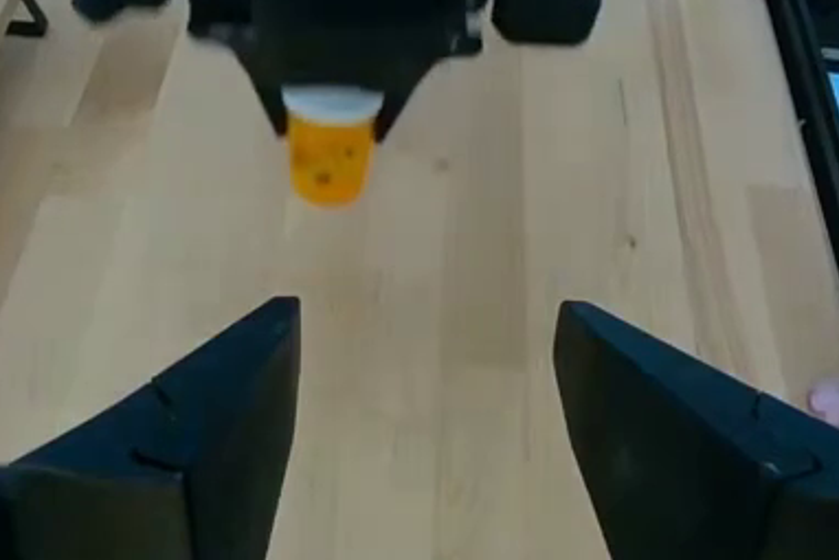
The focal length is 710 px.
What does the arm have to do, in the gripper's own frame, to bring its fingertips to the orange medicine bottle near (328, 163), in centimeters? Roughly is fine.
left 3; down 3; forward 21

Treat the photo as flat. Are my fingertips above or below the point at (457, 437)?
Above.

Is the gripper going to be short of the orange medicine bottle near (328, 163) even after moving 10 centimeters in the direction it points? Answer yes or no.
Yes.

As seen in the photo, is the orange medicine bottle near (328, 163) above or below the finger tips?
Above.

